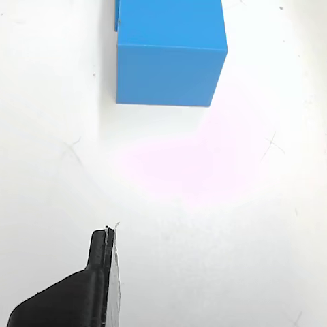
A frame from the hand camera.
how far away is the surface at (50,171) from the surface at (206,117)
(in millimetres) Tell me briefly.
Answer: Approximately 125 millimetres.
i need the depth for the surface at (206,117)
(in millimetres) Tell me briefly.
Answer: Roughly 360 millimetres from the viewpoint.
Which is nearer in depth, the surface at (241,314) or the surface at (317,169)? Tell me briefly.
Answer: Closer: the surface at (241,314)
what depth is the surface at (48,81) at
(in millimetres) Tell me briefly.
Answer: Close to 355 millimetres.
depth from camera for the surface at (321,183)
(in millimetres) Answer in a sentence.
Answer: It's 350 millimetres away.
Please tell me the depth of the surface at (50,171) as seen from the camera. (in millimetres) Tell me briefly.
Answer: Looks like 326 millimetres.
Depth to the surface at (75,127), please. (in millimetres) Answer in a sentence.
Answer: Its depth is about 342 millimetres.
